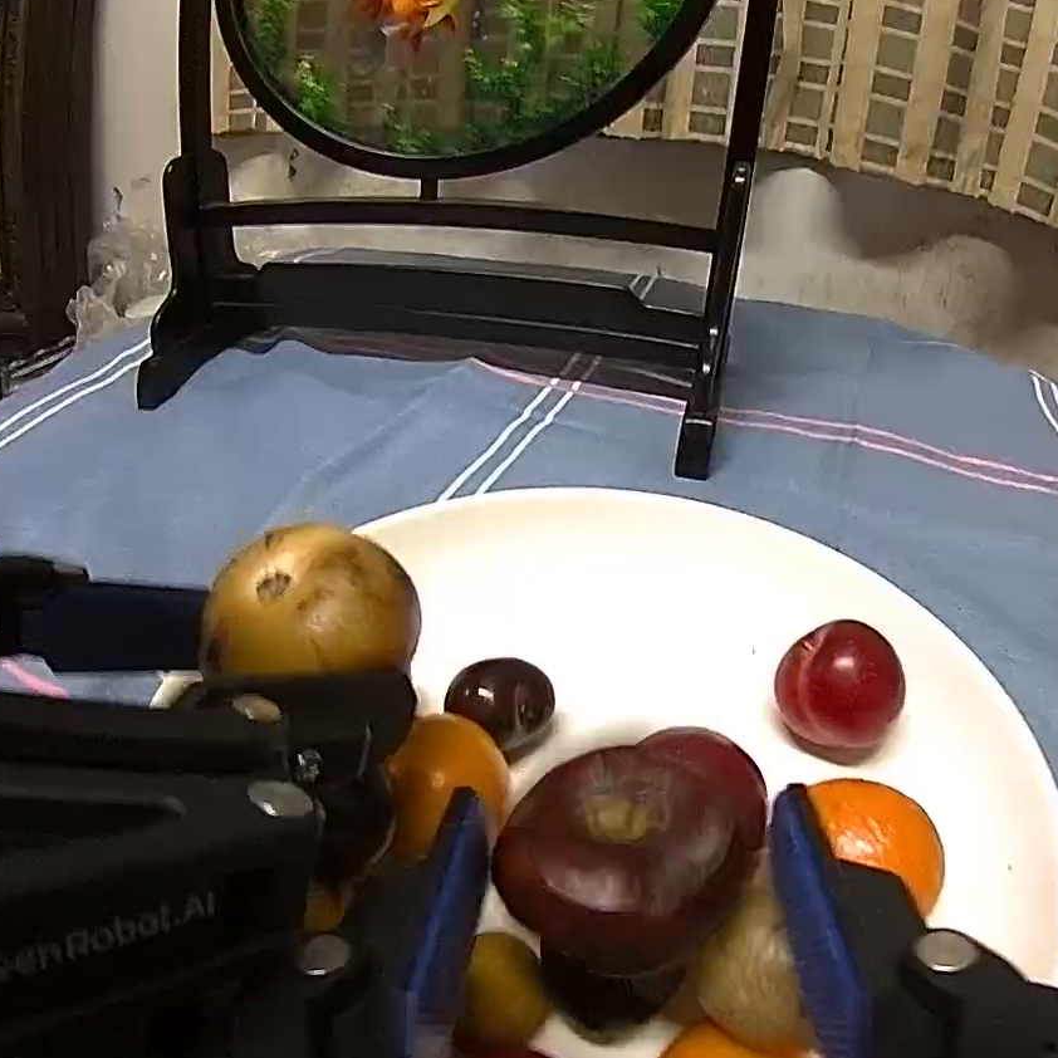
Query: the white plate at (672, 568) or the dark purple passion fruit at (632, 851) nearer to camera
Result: the dark purple passion fruit
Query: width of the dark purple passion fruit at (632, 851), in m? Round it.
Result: 0.03 m
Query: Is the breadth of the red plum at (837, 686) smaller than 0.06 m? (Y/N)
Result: Y
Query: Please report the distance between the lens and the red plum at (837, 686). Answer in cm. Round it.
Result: 21 cm
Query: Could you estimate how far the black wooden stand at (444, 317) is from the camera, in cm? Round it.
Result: 42 cm
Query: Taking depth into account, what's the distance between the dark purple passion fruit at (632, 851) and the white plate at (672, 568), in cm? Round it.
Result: 18 cm
